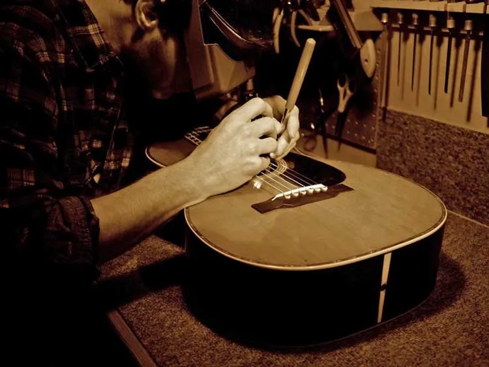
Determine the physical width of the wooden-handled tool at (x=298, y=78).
1.6 centimeters
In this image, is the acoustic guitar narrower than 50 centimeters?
yes
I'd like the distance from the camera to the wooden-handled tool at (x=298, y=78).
130.1 centimeters
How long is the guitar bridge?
15.6 centimeters
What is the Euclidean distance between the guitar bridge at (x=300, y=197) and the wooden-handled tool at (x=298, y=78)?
21.8 centimeters
